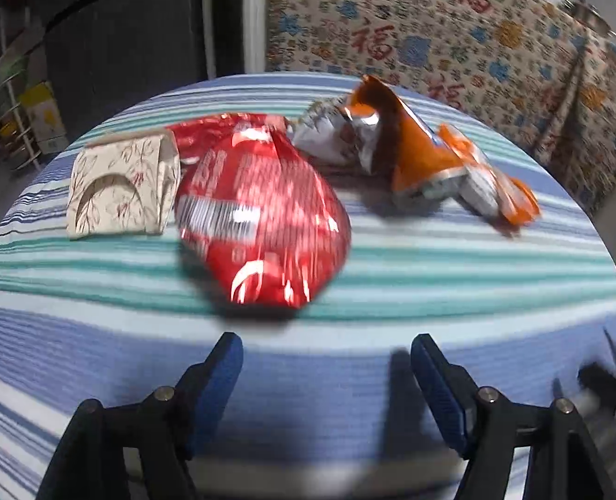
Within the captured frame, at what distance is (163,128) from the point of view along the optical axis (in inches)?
6.25

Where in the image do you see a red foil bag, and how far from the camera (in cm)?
(261, 216), 11.1 cm

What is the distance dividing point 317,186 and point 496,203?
5.12 inches

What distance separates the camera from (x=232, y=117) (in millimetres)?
197

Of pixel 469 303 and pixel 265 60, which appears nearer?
pixel 469 303

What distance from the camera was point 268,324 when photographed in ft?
0.404

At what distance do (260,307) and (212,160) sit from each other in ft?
0.240

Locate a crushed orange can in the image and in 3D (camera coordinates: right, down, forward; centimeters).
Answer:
(367, 128), at (3.3, -6.8, 14.4)

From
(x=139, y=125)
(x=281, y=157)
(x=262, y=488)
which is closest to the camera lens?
(x=262, y=488)

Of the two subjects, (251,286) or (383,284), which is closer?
(251,286)

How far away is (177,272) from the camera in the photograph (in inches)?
5.44

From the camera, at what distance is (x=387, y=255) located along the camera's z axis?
152mm

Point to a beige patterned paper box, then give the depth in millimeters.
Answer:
[121,189], 149 millimeters

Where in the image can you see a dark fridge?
(134,22)

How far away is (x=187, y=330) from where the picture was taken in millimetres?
118

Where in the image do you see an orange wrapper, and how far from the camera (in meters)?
(483, 180), 0.160 meters

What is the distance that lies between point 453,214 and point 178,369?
0.620ft

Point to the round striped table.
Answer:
(376, 290)

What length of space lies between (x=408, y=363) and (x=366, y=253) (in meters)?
0.063

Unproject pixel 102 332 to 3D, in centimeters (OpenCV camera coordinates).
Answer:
(-10.6, 4.1, 11.1)

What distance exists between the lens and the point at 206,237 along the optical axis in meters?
0.108

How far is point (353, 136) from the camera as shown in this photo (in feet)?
0.522

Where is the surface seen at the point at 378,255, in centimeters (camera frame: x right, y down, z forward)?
(3.9, 0.3, 15.1)
